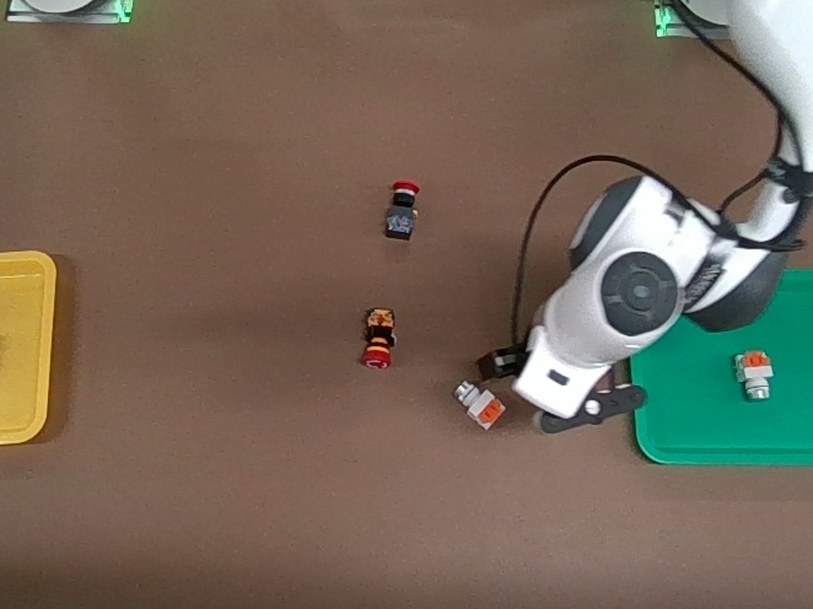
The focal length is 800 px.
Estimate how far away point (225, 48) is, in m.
1.24
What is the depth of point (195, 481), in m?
1.03
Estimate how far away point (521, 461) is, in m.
1.04
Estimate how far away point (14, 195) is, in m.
1.16
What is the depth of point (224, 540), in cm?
100.7
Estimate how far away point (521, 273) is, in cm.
111.8
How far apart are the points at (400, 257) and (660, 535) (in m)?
0.50
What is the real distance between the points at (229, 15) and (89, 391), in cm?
61.8
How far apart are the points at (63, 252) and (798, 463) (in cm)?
102.4
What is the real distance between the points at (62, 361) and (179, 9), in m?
0.58
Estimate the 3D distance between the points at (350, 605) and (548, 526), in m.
0.27
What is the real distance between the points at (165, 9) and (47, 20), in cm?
18.4
